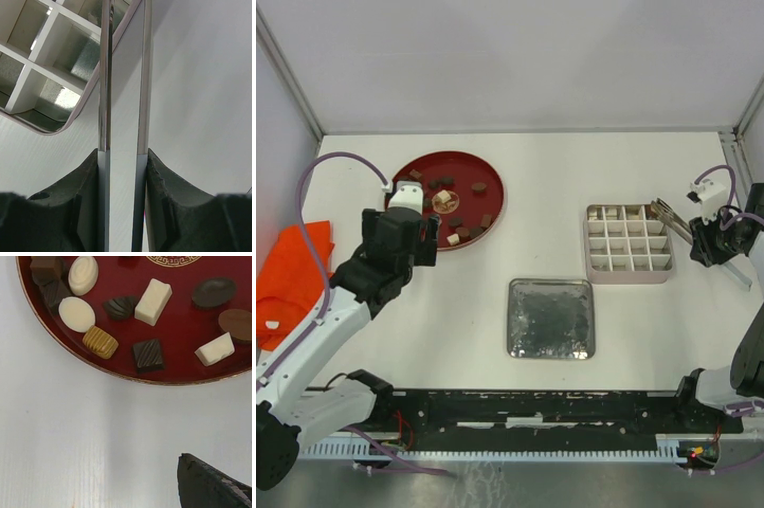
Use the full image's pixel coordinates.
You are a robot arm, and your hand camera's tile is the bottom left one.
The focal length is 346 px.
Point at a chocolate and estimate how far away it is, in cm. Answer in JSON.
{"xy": [153, 301], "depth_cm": 30.2}
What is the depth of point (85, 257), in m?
0.33
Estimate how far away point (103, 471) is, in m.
0.31
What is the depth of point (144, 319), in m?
0.31
